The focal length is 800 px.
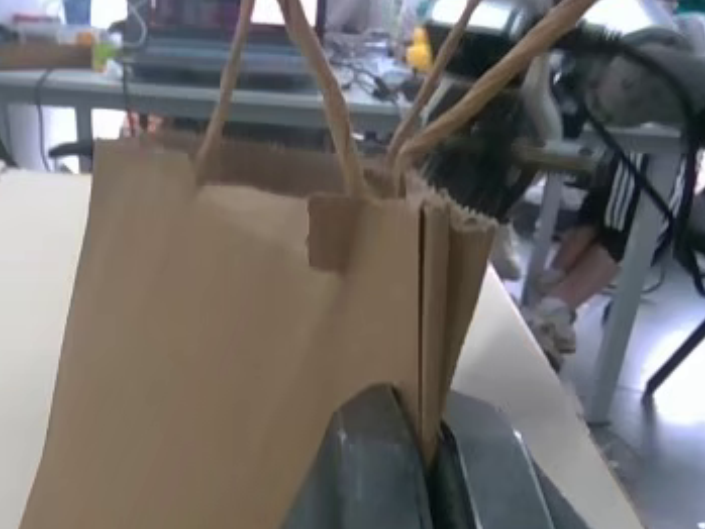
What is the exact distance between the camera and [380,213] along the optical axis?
99 millimetres

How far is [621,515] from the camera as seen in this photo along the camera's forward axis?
342 mm

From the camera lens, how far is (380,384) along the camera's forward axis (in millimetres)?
87

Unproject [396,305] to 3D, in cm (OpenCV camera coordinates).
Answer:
(0.5, 0.5, 8.8)

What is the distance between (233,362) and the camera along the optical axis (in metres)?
0.128

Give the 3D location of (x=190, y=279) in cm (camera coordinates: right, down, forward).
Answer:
(-3.0, 0.3, 15.0)

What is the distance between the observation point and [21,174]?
81.1cm

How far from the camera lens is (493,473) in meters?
0.071

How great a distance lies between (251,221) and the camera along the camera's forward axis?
0.135 meters

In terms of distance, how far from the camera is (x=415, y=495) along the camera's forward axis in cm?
6.8

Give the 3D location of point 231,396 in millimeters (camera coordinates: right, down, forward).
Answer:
(-19, 21, 126)

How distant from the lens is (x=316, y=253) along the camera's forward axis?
11.1 centimetres
